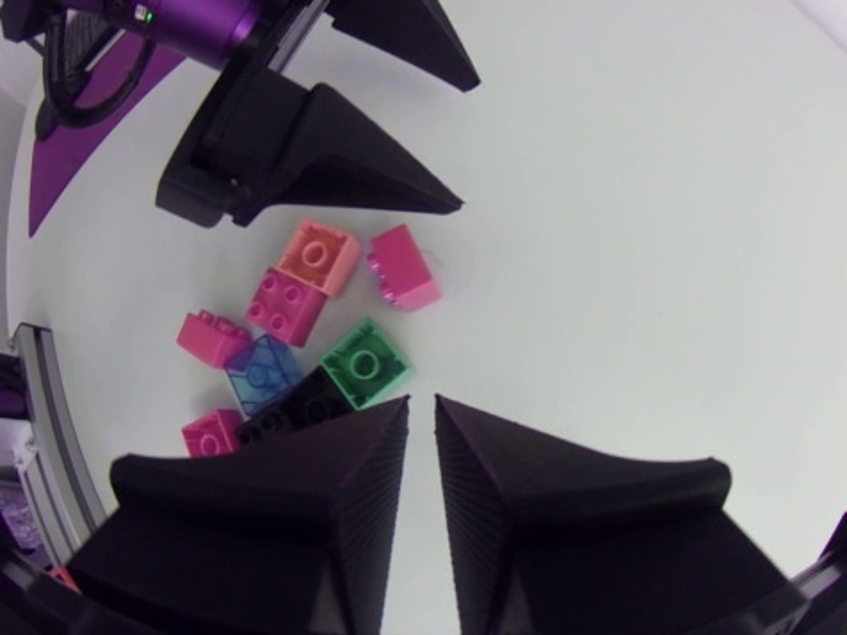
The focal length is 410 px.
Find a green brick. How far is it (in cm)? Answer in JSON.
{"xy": [365, 365], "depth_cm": 18.7}
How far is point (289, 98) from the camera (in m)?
0.10
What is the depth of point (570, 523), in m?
0.05
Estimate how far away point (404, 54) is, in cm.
17.2
